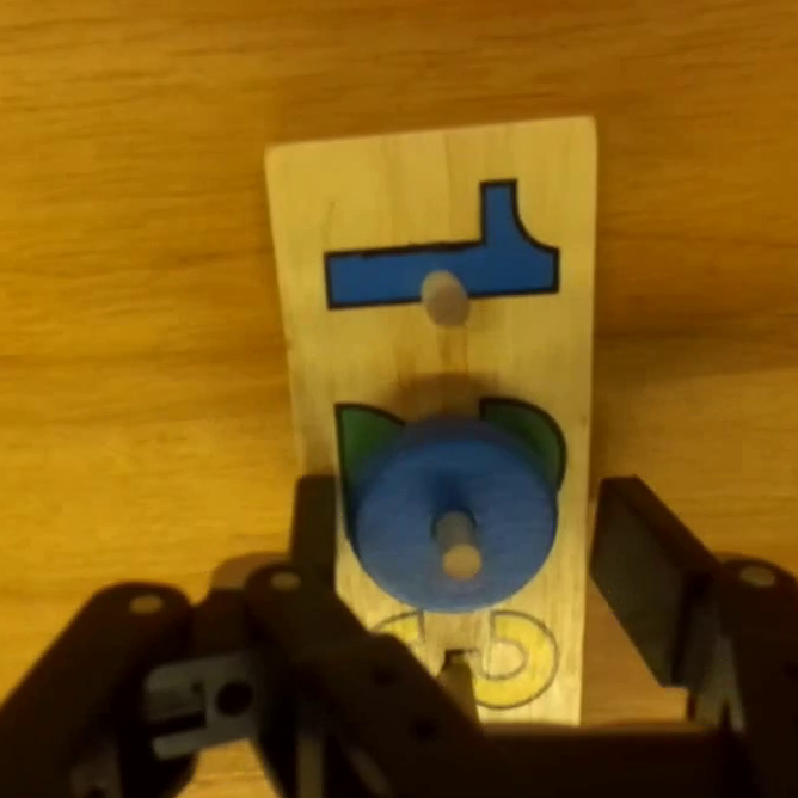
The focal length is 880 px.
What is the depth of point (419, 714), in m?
0.088
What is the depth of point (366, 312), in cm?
15.3
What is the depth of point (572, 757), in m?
0.091
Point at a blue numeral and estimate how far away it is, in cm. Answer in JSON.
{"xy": [505, 263], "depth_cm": 14.9}
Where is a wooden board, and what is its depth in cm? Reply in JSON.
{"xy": [382, 360], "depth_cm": 15.6}
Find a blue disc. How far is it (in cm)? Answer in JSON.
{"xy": [398, 514], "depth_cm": 15.4}
